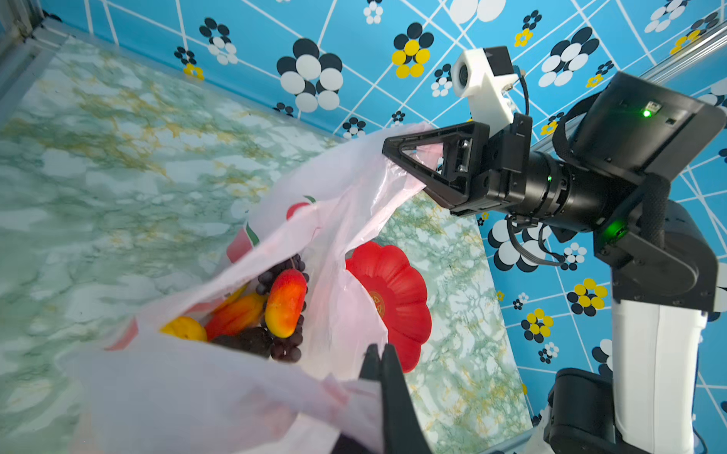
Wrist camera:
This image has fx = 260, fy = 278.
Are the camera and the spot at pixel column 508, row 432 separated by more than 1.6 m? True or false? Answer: False
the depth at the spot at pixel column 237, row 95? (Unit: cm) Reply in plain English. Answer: The camera sees the spot at pixel column 237, row 95 at a depth of 61.6 cm.
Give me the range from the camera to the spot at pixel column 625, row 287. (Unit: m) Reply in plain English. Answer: The distance between the lens and the spot at pixel column 625, row 287 is 0.218 m.
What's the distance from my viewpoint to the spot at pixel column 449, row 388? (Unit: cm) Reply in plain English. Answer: From the viewpoint of this photo, the spot at pixel column 449, row 388 is 61.8 cm away.
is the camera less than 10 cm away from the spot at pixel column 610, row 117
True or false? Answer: False
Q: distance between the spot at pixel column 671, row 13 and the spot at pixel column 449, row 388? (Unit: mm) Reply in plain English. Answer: The direct distance between the spot at pixel column 671, row 13 and the spot at pixel column 449, row 388 works out to 913 mm.
